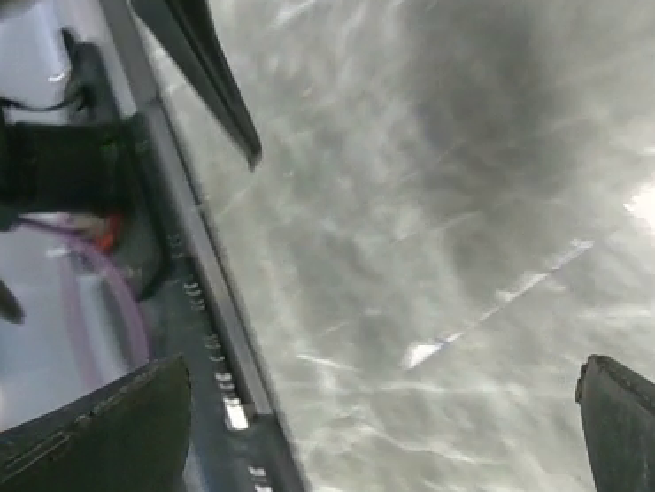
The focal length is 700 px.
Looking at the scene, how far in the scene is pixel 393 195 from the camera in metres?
0.319

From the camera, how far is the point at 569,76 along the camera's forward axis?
24.8 cm

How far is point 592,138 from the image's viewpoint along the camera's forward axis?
0.242m

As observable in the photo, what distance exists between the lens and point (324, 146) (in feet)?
1.169

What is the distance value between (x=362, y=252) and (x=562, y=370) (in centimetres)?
11.9

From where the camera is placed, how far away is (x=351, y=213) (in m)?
0.342

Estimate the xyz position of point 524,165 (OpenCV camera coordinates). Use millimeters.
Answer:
(76, -31, 264)

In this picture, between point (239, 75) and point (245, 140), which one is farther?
point (239, 75)

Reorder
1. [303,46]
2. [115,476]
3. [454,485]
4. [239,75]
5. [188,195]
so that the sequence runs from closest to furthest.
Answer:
[115,476], [454,485], [303,46], [239,75], [188,195]

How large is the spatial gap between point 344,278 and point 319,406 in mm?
72

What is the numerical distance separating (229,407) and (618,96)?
0.972 ft

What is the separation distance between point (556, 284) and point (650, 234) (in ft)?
0.135

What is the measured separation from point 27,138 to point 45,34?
0.633 ft

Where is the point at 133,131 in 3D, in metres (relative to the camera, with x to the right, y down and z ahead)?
(-0.134, -0.079, 0.510)

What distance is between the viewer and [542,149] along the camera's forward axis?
257 mm

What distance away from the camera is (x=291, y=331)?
38.3 cm

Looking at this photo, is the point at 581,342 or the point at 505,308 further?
the point at 505,308

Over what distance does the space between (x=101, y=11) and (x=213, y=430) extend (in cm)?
31.8

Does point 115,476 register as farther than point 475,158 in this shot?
No

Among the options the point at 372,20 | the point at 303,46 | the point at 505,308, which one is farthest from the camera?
the point at 303,46

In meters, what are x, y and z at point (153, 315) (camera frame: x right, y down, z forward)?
(-0.120, 0.049, 0.500)

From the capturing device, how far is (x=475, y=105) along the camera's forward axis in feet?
0.924

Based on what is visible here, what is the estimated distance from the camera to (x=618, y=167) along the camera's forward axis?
0.768 feet
